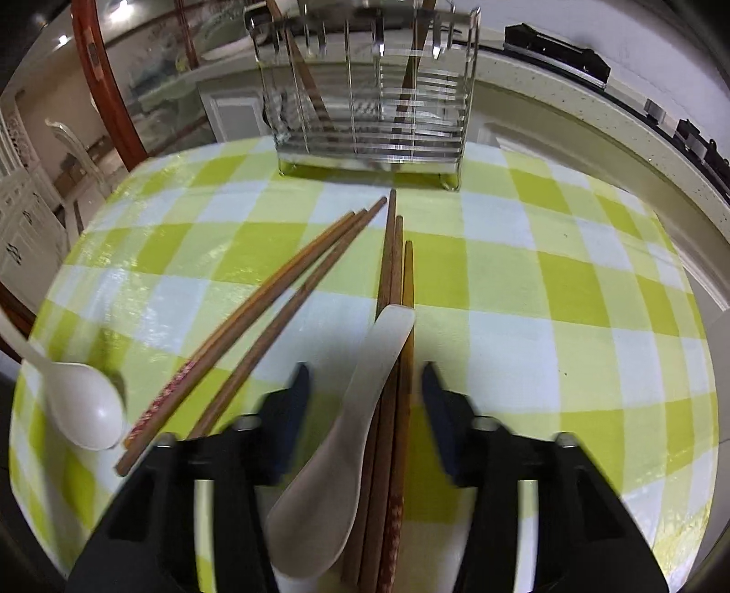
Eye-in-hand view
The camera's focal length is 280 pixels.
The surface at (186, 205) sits 231 millimeters from the camera.
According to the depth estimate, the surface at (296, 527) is 95 millimeters from the camera.
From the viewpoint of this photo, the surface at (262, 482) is 67 millimeters away.
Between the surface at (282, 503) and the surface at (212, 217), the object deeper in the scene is the surface at (212, 217).
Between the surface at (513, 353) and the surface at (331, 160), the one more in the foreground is the surface at (513, 353).
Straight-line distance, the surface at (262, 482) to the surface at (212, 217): 223 millimeters.
